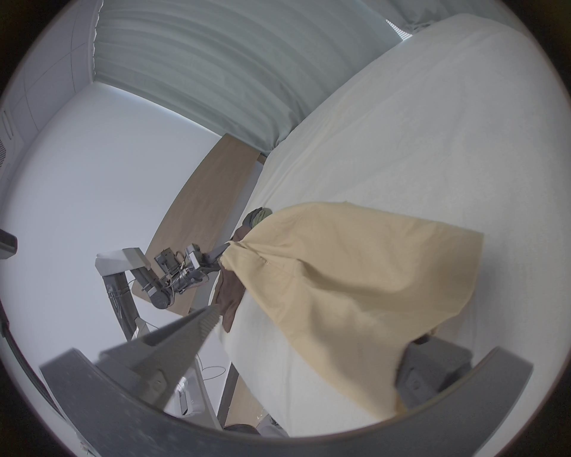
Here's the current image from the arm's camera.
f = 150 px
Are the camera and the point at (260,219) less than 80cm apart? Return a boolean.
True
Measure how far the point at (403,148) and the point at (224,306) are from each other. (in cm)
~70.7cm.
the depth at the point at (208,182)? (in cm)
~108.7cm.
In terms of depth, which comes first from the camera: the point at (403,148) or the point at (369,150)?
The point at (403,148).
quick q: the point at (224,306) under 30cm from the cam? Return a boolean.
False
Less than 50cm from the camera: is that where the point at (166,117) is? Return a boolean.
False
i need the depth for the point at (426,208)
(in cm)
~15.7cm.
